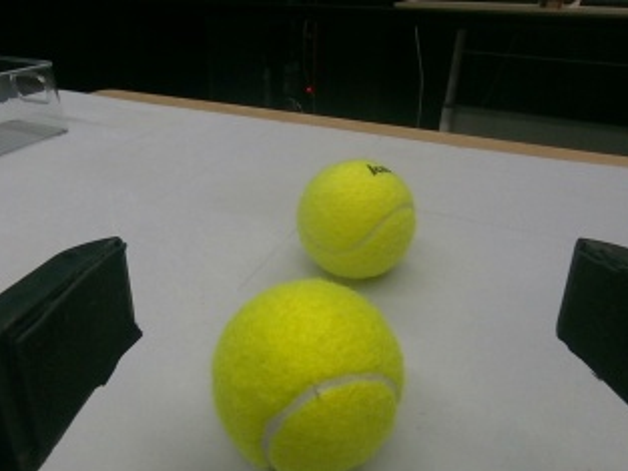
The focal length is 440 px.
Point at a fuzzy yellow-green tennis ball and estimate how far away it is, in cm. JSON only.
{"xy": [307, 367], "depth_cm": 12.4}
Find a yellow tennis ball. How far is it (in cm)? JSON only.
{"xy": [358, 207], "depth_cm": 21.4}
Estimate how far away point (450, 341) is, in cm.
21.3
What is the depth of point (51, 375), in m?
0.063
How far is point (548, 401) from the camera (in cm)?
18.4
